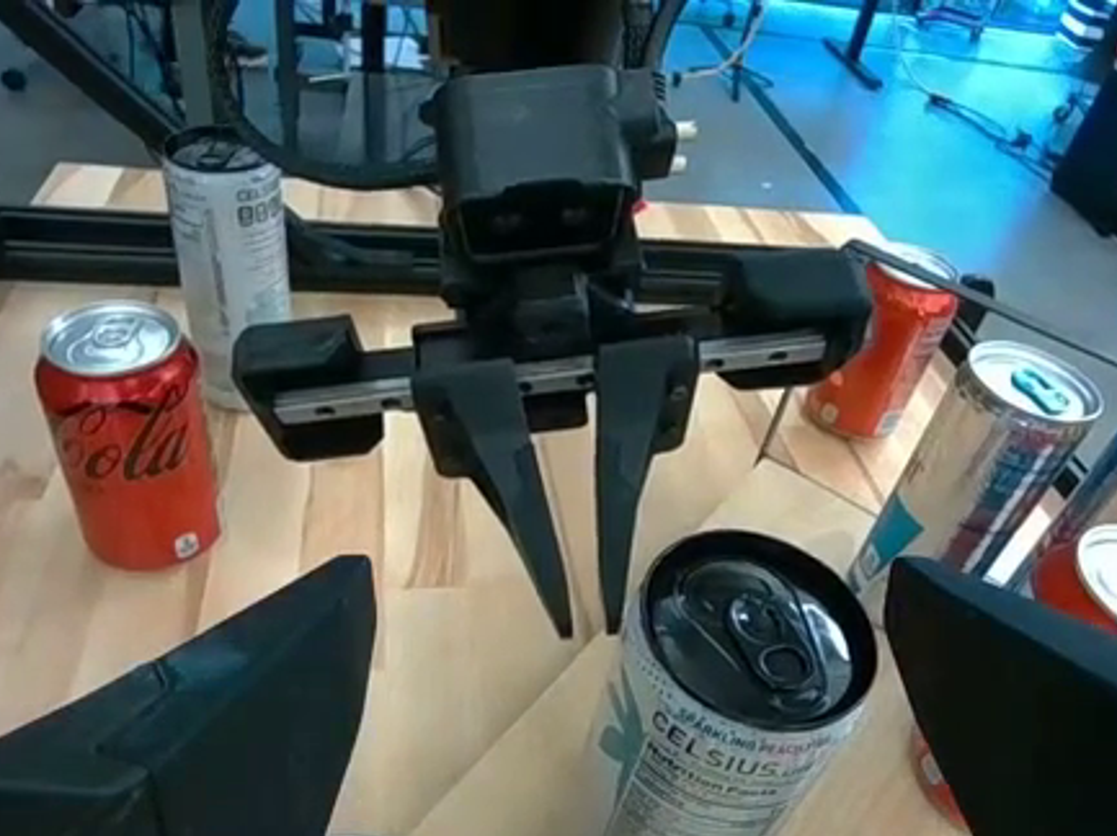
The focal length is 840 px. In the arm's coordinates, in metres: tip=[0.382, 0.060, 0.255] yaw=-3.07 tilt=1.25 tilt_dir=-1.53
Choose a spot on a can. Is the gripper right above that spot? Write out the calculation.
Can: pixel (739, 697)
Where the gripper would land: below the picture
Gap right in the picture ≈ 0.030 m
Gap up in the picture ≈ 0.032 m
Picture right, in the arm's axes = (cos(yaw), sin(yaw)) = (cos(-3.07), sin(-3.07)) = (-0.997, -0.072)
Picture up, in the arm's axes = (-sin(yaw), cos(yaw)) = (0.072, -0.997)
Move = gap right × picture right + gap up × picture up = 0.030 × (-0.997, -0.072) + 0.032 × (0.072, -0.997) = (-0.028, -0.034) m
Target = tip + move = (0.382, 0.060) + (-0.028, -0.034) = (0.354, 0.026) m
Length of the move = √((-0.028)² + (-0.034)²) = 0.044 m
Lined up (within 0.02 m)? 0.044 ≥ 0.02, so no
